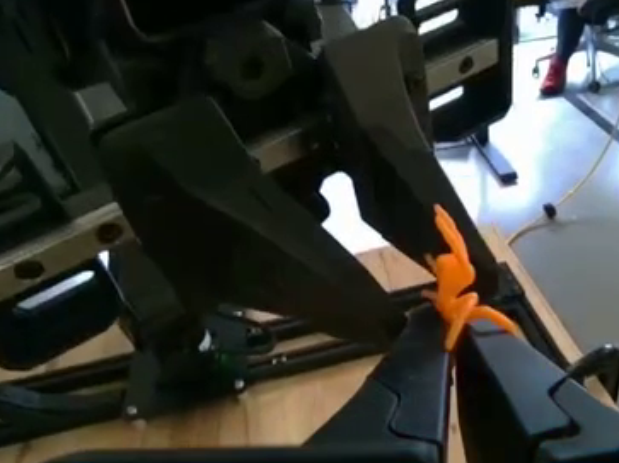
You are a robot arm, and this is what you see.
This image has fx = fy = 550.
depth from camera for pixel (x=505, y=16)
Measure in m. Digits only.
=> 0.175
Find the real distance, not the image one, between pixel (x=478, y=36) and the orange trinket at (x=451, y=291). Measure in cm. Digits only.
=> 11.5
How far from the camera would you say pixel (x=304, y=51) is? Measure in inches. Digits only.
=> 6.6
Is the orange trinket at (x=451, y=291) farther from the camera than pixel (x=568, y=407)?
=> yes
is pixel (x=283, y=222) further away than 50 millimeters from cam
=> yes
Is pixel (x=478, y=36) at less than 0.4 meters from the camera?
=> yes
